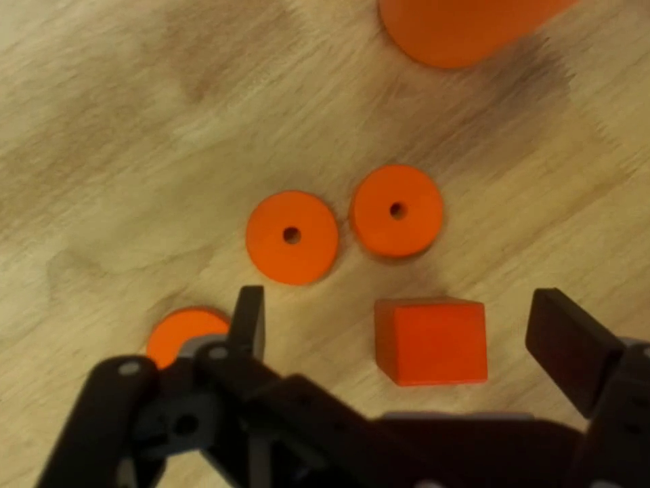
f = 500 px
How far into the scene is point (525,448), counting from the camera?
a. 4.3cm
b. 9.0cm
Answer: b
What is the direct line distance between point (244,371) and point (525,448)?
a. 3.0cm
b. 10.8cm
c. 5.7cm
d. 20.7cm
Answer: c
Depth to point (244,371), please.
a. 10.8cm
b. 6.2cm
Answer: a
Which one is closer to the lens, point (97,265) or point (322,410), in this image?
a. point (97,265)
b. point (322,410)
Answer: b
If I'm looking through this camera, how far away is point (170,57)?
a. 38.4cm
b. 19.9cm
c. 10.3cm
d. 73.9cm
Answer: b
